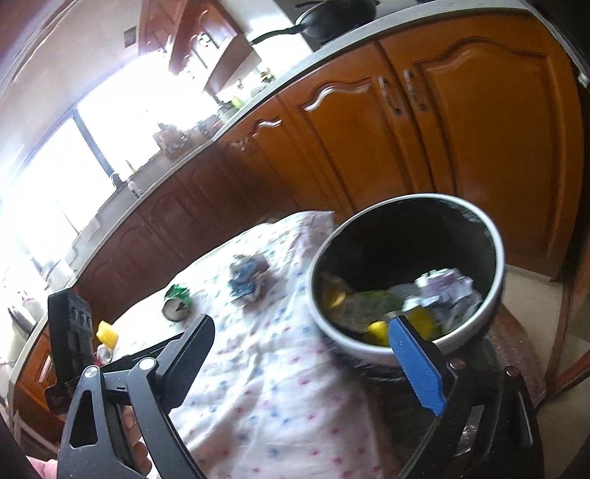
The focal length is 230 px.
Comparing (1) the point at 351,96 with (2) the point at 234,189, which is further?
(2) the point at 234,189

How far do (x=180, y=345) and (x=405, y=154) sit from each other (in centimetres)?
65.3

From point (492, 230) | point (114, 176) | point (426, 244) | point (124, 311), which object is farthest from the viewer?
point (114, 176)

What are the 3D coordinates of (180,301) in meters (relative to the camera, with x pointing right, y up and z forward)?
(-0.211, -0.087, 0.358)

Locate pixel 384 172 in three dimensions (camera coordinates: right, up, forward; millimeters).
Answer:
(266, 253, 650)

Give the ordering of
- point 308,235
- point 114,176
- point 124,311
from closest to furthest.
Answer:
point 308,235, point 124,311, point 114,176

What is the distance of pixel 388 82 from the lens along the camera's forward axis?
39.7 cm

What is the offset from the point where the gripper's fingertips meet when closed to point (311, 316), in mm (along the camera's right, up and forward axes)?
(11, -31, 105)

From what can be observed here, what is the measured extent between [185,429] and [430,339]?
0.932ft

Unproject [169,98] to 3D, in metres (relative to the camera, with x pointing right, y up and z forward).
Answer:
(-1.281, 1.512, 1.567)

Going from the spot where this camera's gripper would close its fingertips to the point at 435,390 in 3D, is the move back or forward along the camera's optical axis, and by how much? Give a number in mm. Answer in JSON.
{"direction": "back", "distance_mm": 71}

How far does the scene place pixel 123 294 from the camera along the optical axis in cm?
123.2

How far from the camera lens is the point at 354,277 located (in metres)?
0.277

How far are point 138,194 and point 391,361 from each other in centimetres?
197.7

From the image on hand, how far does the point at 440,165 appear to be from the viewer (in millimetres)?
480

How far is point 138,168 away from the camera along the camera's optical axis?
153.5 cm

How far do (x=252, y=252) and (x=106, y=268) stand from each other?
1441mm

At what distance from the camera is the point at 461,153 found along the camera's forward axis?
15.96 inches

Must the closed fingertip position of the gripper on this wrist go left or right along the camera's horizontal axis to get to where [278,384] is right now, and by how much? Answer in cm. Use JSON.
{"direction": "left", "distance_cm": 2.1}

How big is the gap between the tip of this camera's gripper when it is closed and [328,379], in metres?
0.091

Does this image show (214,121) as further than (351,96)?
Yes

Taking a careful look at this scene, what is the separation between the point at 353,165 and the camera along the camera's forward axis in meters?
0.723

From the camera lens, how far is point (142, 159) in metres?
1.553

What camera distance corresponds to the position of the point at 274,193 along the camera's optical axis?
1.351m

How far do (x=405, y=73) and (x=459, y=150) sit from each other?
0.728 ft

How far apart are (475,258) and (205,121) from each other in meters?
2.034

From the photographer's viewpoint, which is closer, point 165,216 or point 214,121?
point 165,216
